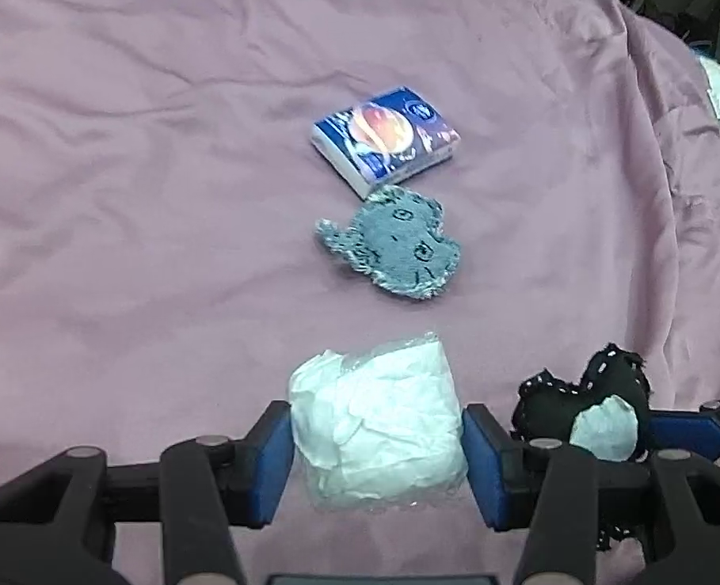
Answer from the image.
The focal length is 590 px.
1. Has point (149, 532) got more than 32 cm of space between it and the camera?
no
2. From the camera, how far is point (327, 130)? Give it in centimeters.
The depth is 32.6 cm.
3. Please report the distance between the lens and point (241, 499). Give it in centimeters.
Around 10.0 cm.
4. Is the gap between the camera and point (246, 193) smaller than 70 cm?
yes
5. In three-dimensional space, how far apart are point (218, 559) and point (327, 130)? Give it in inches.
I'd say 11.3 in.
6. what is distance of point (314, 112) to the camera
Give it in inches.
Roughly 13.7 in.
